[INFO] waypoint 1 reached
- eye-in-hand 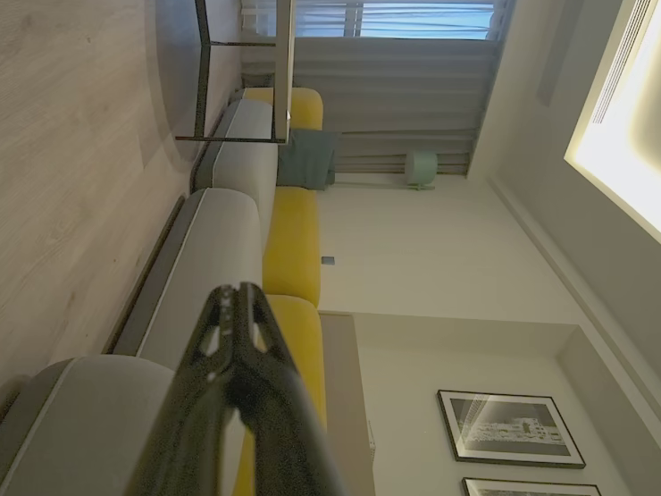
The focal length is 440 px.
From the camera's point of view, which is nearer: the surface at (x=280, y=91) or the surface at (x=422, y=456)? the surface at (x=280, y=91)
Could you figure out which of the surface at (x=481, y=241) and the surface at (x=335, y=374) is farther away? the surface at (x=481, y=241)
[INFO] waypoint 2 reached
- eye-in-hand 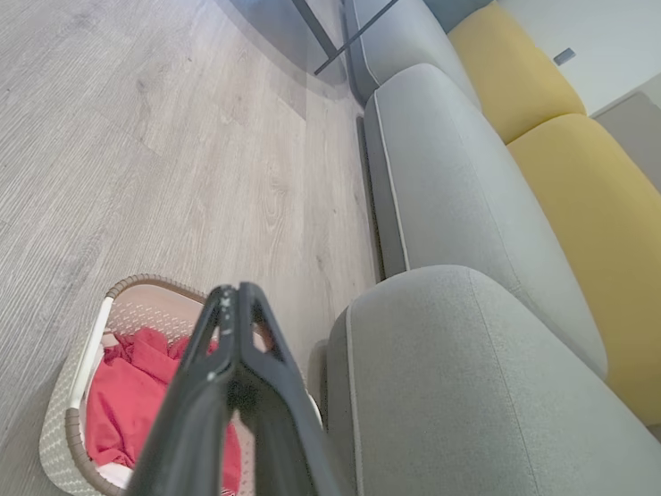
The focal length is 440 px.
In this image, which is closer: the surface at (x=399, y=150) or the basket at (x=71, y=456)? the basket at (x=71, y=456)
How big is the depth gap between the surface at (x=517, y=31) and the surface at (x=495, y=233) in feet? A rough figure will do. 5 ft
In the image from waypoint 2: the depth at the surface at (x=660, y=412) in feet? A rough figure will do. 5 ft
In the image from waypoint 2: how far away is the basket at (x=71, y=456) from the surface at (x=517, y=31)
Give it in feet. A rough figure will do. 10 ft
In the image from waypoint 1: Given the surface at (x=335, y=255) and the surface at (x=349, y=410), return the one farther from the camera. the surface at (x=335, y=255)
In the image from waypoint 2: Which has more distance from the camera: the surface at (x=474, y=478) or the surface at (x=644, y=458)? the surface at (x=644, y=458)
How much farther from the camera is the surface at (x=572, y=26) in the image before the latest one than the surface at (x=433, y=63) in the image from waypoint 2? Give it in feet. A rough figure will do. 6 ft
